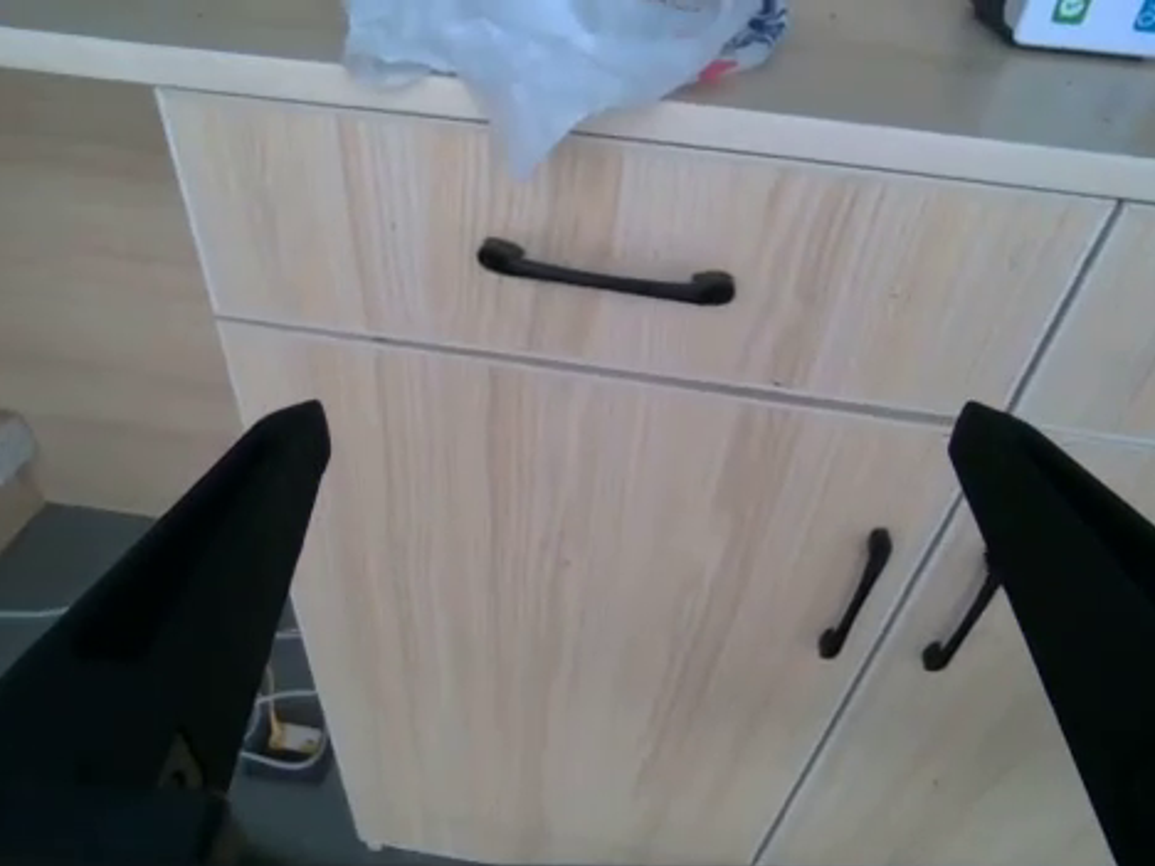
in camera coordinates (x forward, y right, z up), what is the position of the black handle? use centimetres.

(39.5, -4.3, 9.8)

